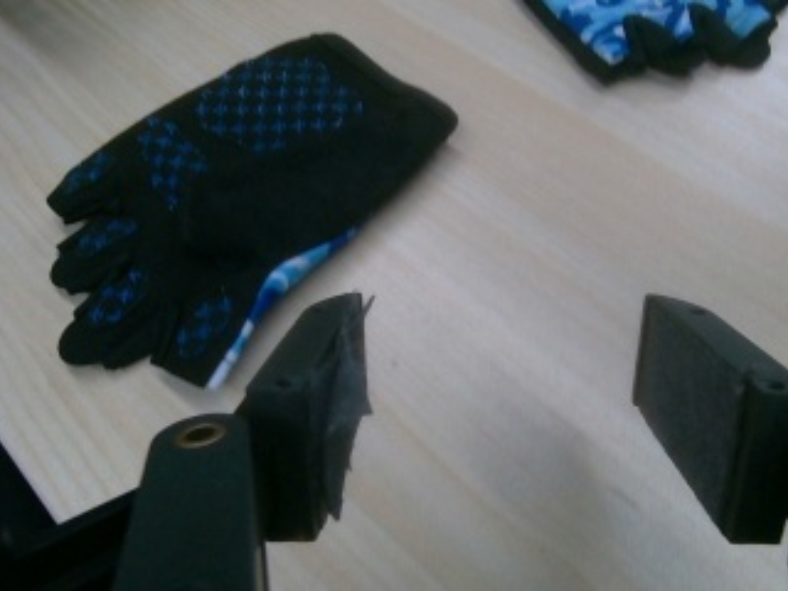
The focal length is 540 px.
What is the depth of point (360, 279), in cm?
16.1
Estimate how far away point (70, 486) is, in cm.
13.7
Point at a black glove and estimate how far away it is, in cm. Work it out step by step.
Location: (227, 185)
Edge pixels: (65, 361), (357, 51)
Size in the image = √((357 − 65)² + (361 − 51)²) = 426 px
Physical size ≈ 13.3 cm
Distance = focal length × physical size ÷ size in the image = 540 × 13.3 ÷ 426 = 16.9 cm
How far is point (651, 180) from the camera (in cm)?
17.3
